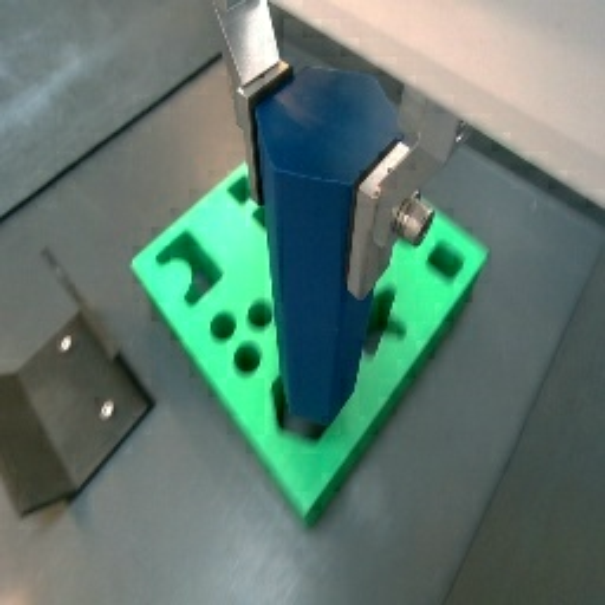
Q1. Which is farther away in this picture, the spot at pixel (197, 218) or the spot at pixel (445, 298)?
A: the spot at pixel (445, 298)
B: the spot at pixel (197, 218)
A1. B

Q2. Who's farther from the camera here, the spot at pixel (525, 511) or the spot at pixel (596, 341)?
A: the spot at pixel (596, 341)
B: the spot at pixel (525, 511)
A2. A

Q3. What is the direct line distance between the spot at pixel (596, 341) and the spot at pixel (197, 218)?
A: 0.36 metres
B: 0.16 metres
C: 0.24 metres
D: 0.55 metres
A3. A

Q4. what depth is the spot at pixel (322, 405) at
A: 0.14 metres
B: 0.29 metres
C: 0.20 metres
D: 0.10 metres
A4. C

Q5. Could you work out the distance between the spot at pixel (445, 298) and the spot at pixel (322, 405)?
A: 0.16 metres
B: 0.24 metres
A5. A

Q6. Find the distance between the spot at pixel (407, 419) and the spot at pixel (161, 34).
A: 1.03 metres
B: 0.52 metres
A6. B

